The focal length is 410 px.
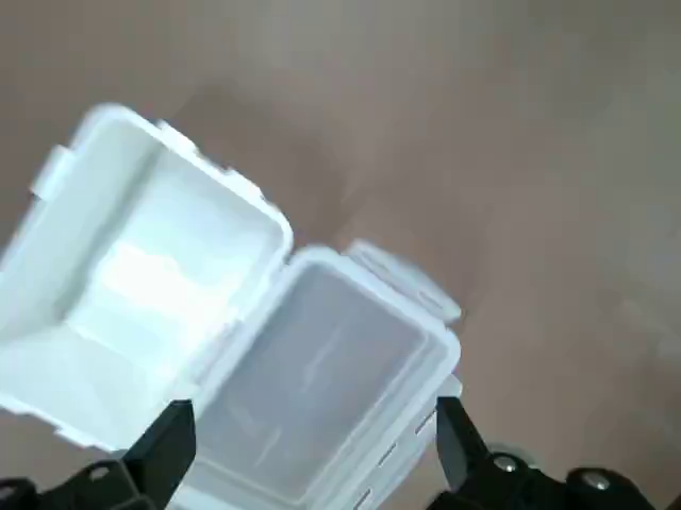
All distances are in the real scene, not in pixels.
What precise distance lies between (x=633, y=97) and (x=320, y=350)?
379 mm

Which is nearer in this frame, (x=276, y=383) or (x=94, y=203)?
(x=94, y=203)

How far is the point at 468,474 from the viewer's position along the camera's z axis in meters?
0.097

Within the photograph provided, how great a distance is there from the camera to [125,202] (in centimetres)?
35.3

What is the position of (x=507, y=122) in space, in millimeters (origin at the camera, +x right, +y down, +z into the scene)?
(151, -123, 375)

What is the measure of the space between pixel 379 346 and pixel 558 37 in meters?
0.328

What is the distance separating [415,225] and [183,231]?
210 mm

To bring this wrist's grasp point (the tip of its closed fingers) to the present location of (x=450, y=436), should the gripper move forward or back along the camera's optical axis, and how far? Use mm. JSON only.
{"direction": "back", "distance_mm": 39}

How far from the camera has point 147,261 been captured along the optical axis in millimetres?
366

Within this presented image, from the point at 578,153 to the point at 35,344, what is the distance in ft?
1.659

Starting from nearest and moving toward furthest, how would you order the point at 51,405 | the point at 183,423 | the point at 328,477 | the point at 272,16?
1. the point at 183,423
2. the point at 51,405
3. the point at 272,16
4. the point at 328,477

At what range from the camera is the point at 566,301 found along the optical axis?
1.366 ft

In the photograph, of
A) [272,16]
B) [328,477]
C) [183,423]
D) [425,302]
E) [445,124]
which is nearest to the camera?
[183,423]

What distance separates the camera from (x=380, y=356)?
0.409 metres

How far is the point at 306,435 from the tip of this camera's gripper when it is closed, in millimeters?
293

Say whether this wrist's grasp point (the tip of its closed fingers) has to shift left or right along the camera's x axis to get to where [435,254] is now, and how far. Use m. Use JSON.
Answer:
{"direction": "right", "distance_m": 0.098}

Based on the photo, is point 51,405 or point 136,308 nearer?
point 51,405

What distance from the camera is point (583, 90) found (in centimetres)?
37.6

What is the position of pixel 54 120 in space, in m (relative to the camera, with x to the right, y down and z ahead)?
(-0.237, -0.113, 0.338)

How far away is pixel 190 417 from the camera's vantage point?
0.137 metres

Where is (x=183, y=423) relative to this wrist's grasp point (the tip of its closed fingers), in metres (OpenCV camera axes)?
(-0.042, -0.001, -0.024)

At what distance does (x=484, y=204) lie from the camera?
389 mm

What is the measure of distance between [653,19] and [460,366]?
365 millimetres

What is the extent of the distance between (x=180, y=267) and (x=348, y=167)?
0.577ft

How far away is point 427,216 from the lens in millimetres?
385

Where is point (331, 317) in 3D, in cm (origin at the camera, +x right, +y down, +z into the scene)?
(-1.0, 5.8, 39.6)
